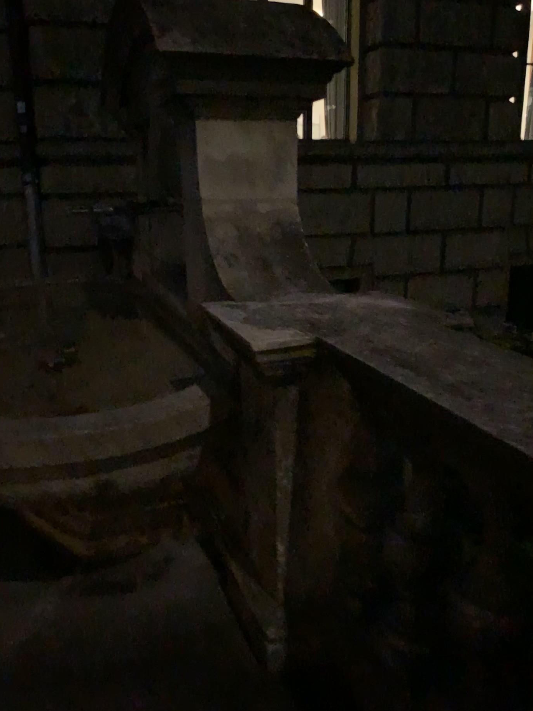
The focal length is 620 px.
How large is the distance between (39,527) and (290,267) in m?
1.48

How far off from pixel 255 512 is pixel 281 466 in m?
0.23

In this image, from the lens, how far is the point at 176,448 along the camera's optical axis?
1.87m

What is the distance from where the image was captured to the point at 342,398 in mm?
1734

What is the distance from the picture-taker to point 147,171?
138 inches

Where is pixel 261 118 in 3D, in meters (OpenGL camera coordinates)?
(-0.02, 0.90, -2.35)

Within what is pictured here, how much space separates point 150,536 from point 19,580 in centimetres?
51

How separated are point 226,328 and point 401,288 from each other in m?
0.69

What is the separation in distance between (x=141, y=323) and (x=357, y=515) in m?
2.53

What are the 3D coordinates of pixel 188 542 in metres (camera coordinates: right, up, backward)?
(-0.32, -0.76, -2.54)

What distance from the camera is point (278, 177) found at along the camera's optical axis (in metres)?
2.42

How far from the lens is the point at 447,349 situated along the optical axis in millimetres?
1416

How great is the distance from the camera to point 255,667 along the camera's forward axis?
1.94 meters

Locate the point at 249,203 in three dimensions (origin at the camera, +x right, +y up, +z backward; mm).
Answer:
(-65, 585, -2392)

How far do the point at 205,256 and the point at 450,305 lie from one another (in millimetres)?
1009

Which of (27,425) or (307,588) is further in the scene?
(307,588)

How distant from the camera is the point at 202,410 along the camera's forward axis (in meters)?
1.88

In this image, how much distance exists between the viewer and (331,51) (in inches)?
91.0

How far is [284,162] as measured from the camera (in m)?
2.42

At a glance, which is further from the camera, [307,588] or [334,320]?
[307,588]
